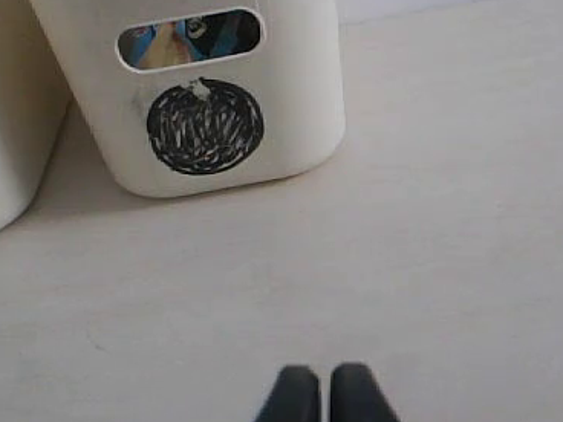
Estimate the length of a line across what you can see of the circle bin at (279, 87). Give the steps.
True size ~ 16.0 cm
Opposite edges: (52, 46), (337, 22)
Apparent size = sqrt((337 - 52)**2 + (46 - 22)**2) = 286 px
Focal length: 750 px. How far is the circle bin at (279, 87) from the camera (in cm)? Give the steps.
Distance = focal length * true size / apparent size = 750 * 16.0 / 286 = 42.0 cm
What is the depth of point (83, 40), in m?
0.406
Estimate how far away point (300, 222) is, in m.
0.445
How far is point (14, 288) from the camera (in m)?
0.433
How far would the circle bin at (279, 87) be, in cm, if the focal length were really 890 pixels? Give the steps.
Distance = focal length * true size / apparent size = 890 * 16.0 / 286 = 49.8 cm
